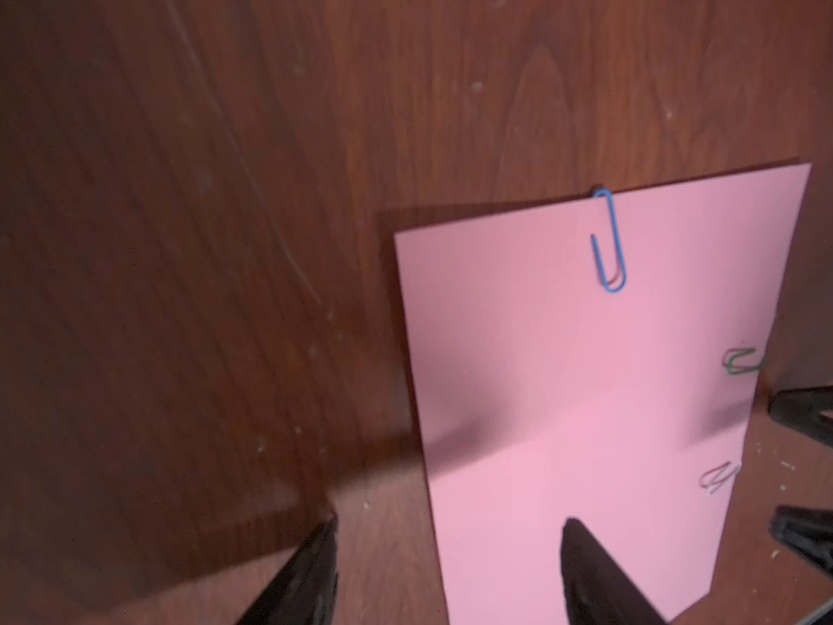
Operator: Up or down in the image: which way must the blue clip at (602, 192) move to reach the pink document at (584, 407)?
Robot: down
Operator: Which lateral direction in the image, right or left, should the pink document at (584, 407) be shifted to align with the gripper?
Robot: left
Operator: Which way, right or left, should the blue clip at (602, 192) be shifted to be centred horizontally in the image?
Robot: left
